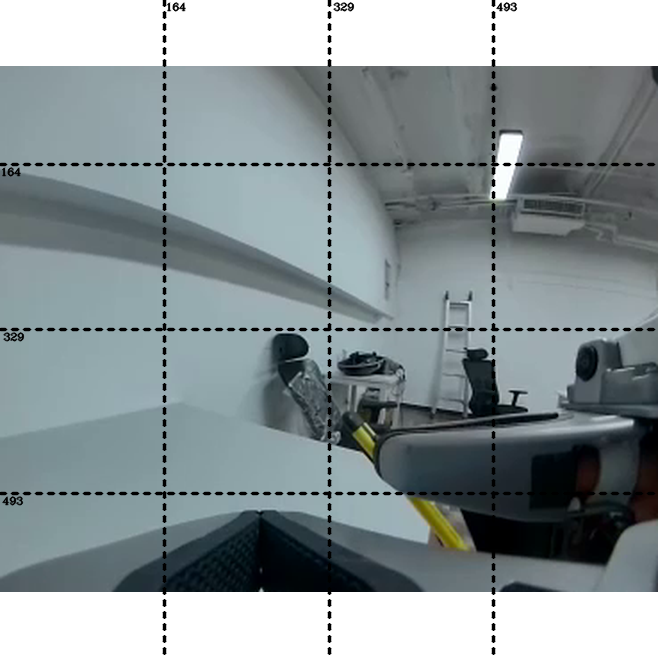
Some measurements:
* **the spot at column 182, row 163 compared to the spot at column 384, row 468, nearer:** the spot at column 384, row 468
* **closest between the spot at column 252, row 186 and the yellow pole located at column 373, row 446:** the yellow pole located at column 373, row 446
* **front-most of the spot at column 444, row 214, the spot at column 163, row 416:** the spot at column 163, row 416
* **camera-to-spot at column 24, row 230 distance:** 45.7 centimeters
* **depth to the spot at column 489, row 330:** 396.9 centimeters
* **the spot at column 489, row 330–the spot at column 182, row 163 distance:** 429.0 centimeters
